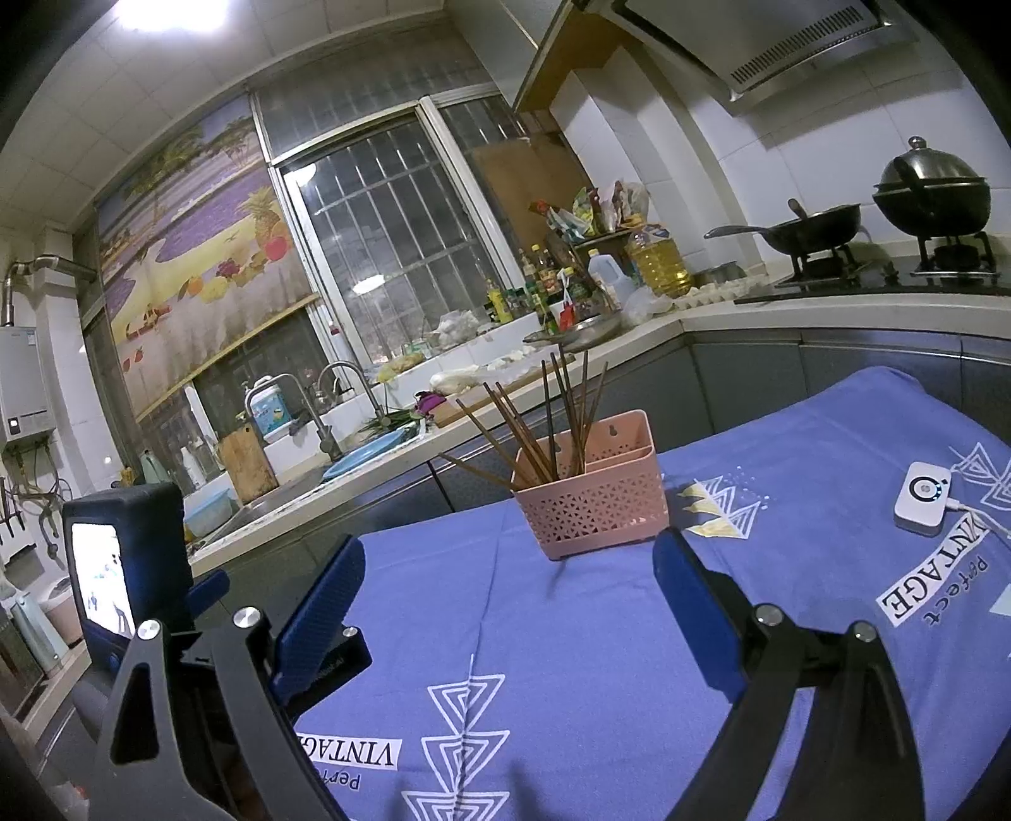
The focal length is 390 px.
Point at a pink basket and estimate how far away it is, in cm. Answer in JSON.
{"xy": [608, 506], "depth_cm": 40.0}
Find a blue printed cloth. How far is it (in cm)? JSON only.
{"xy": [524, 685], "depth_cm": 29.3}
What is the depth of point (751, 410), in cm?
82.7
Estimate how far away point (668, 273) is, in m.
1.098
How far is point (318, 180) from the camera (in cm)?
131.2
